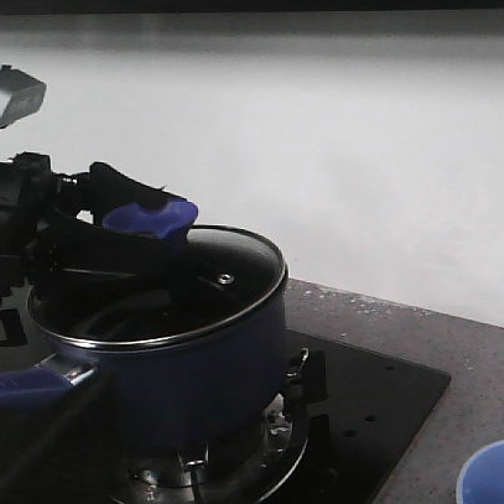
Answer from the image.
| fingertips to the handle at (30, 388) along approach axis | 18.6 cm |
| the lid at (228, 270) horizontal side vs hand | left |
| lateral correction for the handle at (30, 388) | left |
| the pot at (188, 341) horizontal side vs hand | left |
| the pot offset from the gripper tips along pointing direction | 21.0 cm |
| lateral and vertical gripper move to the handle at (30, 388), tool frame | left 16.7 cm, down 11.5 cm |
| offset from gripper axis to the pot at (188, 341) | left 8.7 cm, down 10.1 cm |
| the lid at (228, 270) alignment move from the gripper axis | left 7.6 cm, down 9.0 cm |
